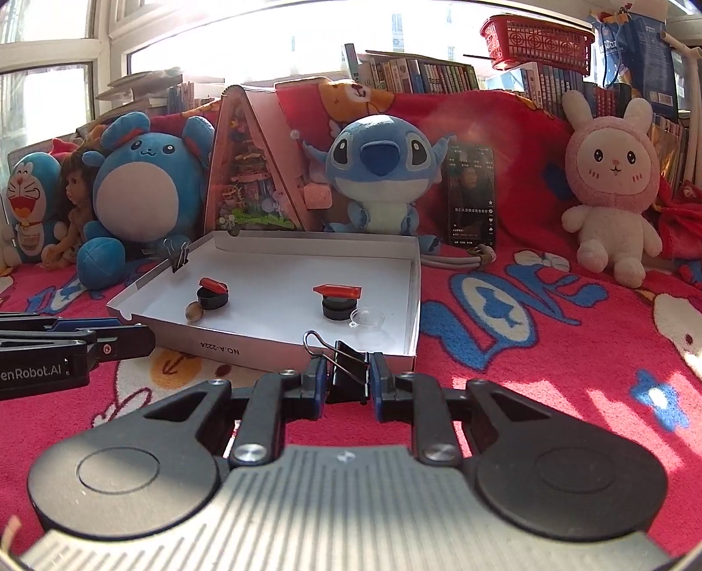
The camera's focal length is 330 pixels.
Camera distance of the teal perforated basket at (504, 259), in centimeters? Not in this picture
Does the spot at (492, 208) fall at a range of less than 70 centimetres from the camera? Yes
